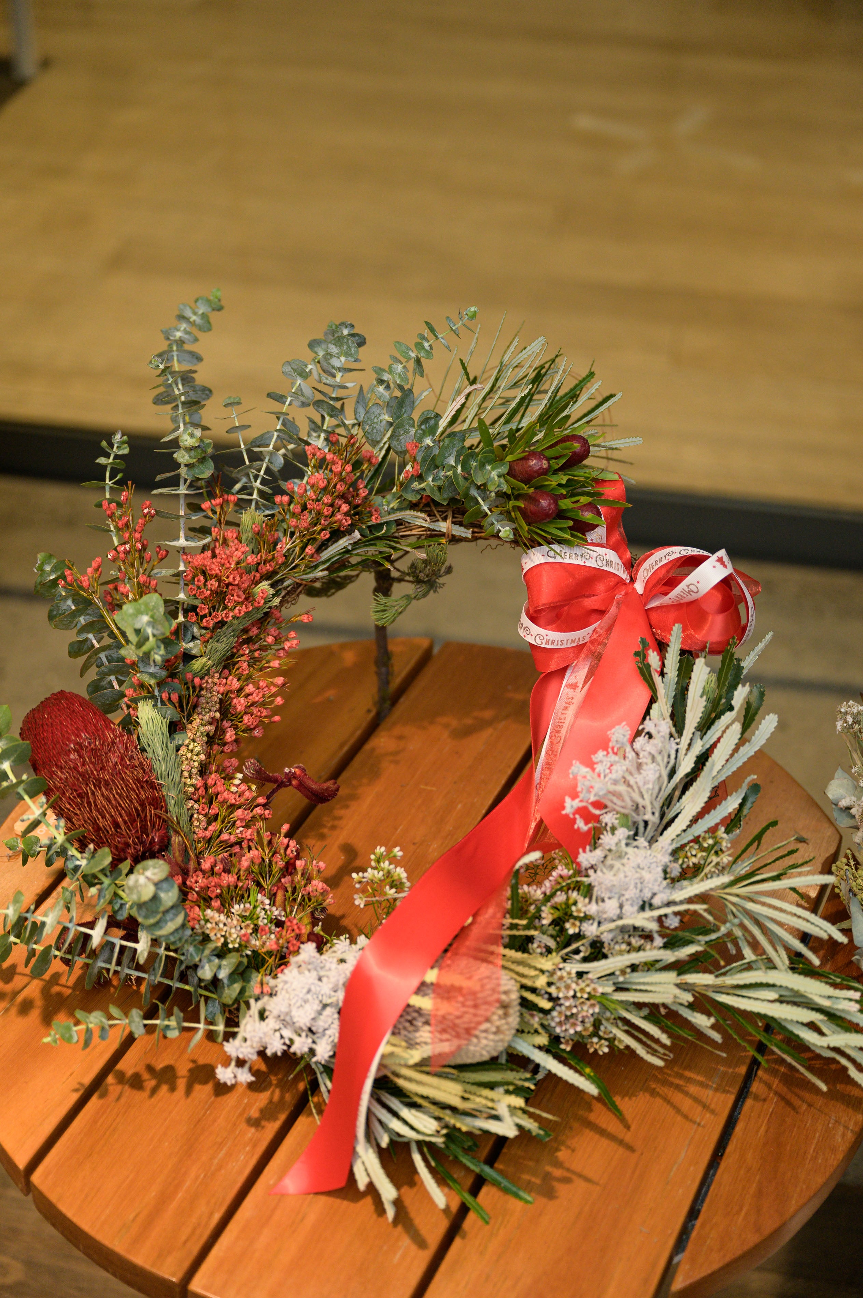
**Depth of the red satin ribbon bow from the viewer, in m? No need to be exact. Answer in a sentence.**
The red satin ribbon bow is at a depth of 0.98m.

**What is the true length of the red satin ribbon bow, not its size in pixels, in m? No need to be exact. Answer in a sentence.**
Measured end to end, the red satin ribbon bow is approximately 0.39m.

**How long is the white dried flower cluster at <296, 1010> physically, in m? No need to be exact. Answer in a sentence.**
The overall length of the white dried flower cluster at <296, 1010> works out to 0.09m.

